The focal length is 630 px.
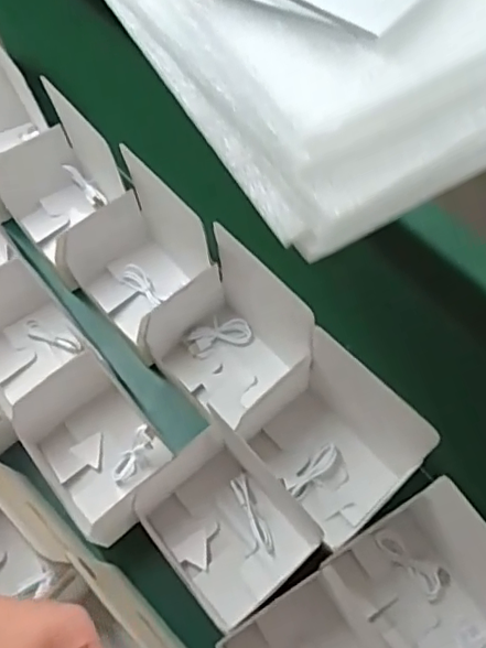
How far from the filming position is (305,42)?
26.6 cm

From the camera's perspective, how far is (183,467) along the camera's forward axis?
2.059 ft

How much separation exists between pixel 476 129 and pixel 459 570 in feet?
1.683

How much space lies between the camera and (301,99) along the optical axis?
25.7cm

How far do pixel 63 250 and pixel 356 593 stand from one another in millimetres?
481

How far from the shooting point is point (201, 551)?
2.205ft

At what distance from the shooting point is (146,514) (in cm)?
69.0

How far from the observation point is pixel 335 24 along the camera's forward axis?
0.879ft

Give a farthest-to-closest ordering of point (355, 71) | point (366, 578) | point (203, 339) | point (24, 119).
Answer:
point (24, 119) > point (203, 339) > point (366, 578) > point (355, 71)

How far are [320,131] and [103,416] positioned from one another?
21.55 inches

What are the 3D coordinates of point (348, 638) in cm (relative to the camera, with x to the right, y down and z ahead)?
(10.2, 30.3, 63.9)

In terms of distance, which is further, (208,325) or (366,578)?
(208,325)

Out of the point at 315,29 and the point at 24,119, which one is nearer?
the point at 315,29

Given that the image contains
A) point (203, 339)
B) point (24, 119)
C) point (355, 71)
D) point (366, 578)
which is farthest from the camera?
point (24, 119)

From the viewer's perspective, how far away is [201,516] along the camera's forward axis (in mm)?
689

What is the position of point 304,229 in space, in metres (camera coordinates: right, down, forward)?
(0.028, -0.044, 0.290)

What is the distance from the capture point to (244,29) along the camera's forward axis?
27.6 cm

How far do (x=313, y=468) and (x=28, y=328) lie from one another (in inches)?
15.05

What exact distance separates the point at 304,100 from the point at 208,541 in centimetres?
52.9

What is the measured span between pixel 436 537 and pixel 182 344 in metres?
0.344

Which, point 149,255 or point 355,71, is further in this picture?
point 149,255

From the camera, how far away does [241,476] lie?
700mm

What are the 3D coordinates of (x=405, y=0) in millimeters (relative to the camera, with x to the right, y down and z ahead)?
(72, -144, 272)
